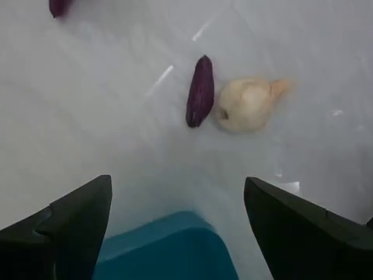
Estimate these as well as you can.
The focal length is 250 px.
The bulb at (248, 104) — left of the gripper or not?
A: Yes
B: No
B: No
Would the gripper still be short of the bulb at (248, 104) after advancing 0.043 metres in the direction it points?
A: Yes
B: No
A: Yes
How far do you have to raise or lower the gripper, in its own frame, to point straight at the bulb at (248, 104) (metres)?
0.019 metres up
